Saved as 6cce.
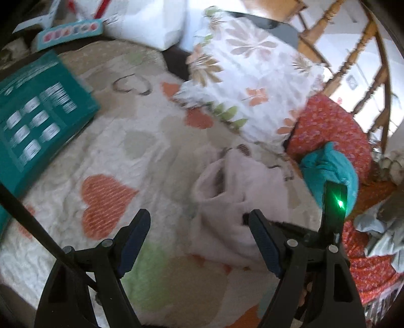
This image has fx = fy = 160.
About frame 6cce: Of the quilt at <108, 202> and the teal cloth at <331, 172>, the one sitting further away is the teal cloth.
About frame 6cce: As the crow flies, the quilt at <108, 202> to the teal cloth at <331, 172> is 71.0 centimeters.
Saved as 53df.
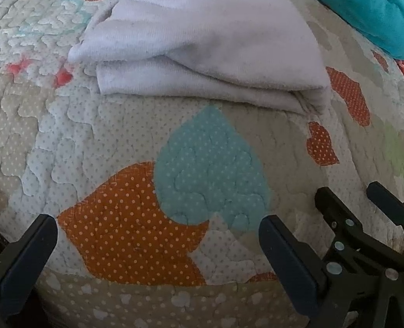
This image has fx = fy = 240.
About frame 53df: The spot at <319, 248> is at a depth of 17.0 centimeters.
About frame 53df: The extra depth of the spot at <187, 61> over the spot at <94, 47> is 2.2 centimeters.
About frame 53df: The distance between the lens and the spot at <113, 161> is 15.5 centimeters.
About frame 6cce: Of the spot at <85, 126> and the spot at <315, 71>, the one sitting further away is the spot at <315, 71>.
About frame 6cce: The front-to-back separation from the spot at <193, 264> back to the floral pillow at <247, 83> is 20.9 centimeters.
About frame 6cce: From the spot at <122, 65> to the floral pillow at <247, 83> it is 39.0 centimeters.
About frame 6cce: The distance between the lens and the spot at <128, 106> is 29.3 centimeters.
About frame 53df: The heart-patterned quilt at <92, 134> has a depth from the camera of 15.8 centimeters.
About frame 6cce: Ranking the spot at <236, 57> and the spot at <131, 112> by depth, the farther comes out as the spot at <236, 57>.
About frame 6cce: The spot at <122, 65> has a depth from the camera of 35.3 centimeters.
